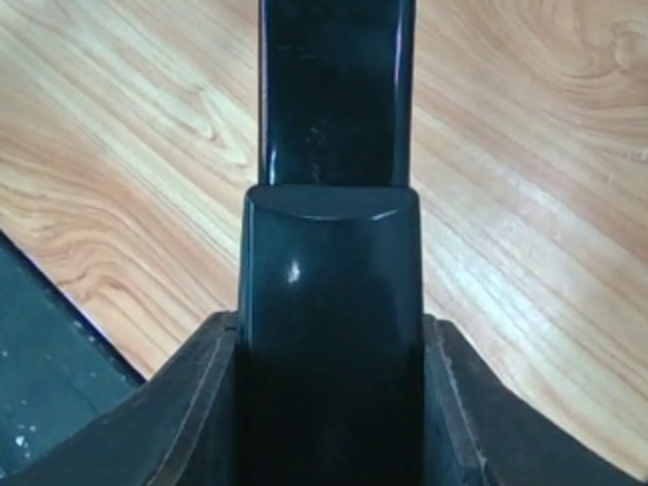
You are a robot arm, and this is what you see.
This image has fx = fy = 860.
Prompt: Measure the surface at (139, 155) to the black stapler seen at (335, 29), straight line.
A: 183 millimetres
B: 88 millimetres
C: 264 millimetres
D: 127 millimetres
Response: A

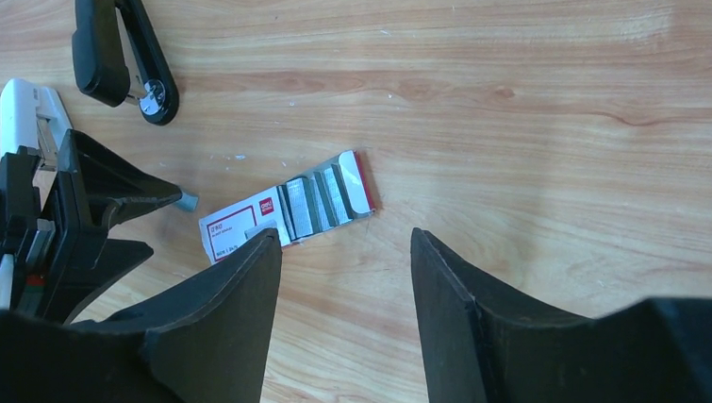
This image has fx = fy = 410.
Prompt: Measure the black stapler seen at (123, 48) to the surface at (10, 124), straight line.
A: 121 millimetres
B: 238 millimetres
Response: A

